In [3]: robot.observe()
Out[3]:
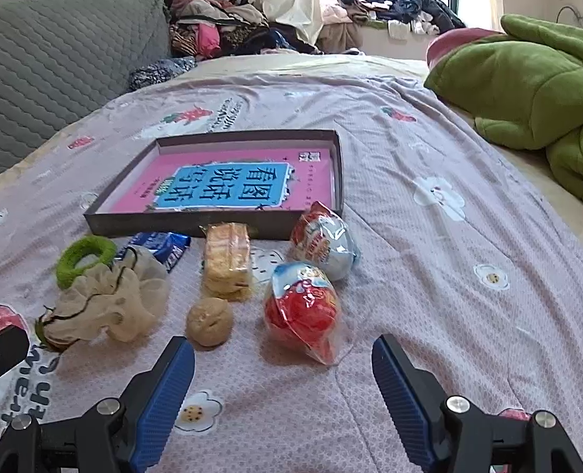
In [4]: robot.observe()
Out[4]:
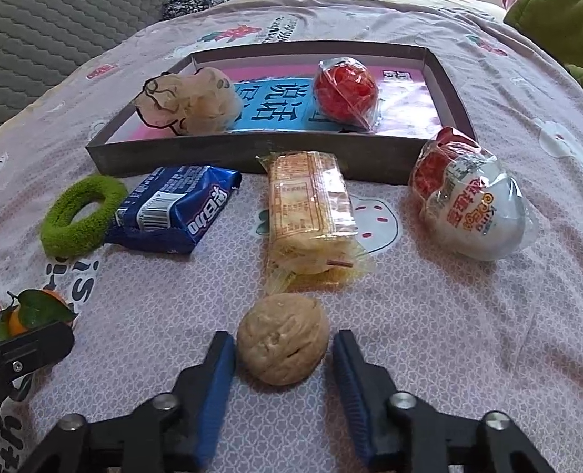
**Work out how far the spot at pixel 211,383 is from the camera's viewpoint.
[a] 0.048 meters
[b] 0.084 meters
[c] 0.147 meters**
b

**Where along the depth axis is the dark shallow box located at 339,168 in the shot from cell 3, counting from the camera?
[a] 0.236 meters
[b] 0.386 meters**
b

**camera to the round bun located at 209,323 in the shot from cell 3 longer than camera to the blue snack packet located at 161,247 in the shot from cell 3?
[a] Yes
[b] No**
b

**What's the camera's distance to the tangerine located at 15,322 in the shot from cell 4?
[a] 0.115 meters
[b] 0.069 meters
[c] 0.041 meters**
a

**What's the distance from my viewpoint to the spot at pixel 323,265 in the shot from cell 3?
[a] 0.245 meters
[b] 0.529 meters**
a

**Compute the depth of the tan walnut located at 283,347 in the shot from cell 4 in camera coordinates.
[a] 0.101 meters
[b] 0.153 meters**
a

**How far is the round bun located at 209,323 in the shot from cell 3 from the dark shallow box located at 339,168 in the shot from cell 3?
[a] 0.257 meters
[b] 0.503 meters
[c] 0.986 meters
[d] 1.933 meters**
a

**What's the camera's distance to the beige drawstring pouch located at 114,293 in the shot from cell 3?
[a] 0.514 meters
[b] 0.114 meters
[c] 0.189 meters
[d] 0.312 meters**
c

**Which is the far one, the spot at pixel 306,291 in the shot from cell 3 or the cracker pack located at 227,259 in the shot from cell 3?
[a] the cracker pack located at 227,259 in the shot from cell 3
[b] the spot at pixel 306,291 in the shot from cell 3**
a

